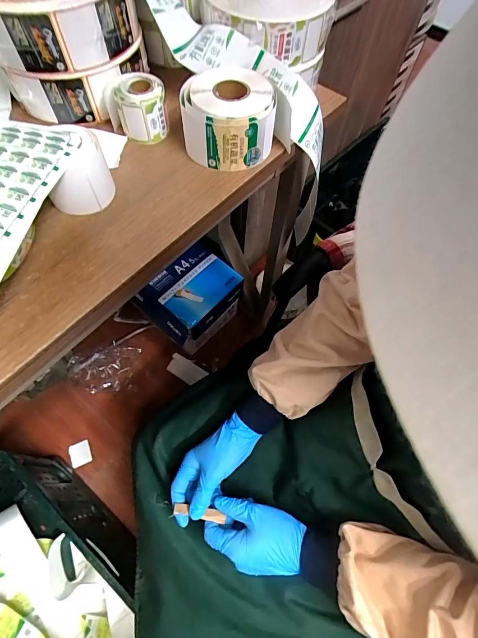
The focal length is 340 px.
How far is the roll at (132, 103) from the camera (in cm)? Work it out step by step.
Endpoints: (137, 72), (137, 142)
Actual size ≈ 9.1 cm
Size in the image = 142 − 72 = 70 px
Distance from the camera = focal length × actual size / size in the image = 340 × 9.1 / 70 = 44.2 cm
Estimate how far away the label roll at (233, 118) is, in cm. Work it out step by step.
Endpoints: (228, 66), (228, 171)
Actual size ≈ 13.4 cm
Size in the image = 171 − 66 = 105 px
Distance from the camera = focal length × actual size / size in the image = 340 × 13.4 / 105 = 43.4 cm
